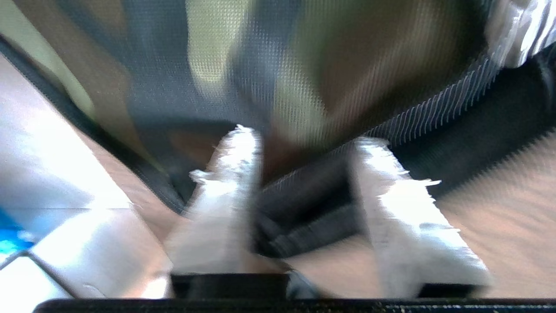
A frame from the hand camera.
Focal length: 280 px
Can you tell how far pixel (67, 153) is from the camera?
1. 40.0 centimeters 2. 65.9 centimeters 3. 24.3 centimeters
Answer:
2
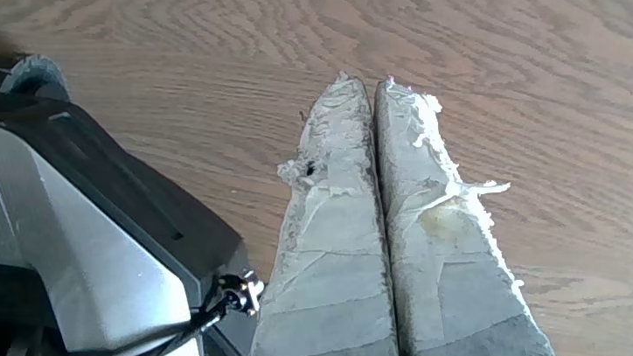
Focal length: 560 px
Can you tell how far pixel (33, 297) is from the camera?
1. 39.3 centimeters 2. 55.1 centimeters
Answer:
1
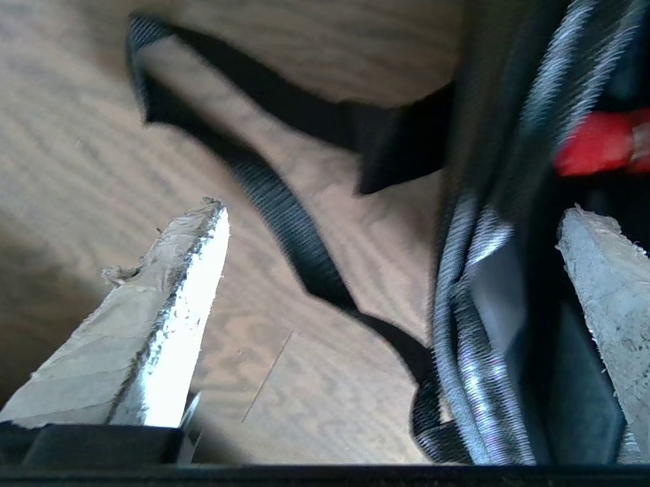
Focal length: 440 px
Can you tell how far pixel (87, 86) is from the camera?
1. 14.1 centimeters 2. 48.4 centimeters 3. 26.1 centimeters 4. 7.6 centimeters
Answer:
3
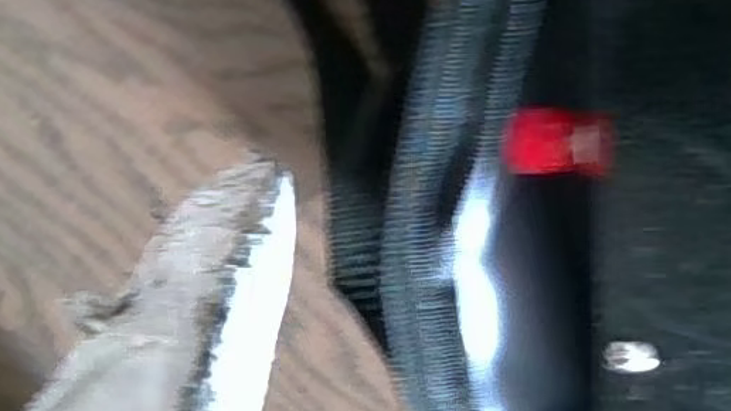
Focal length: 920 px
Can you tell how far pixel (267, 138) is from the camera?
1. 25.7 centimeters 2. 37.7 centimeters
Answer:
2
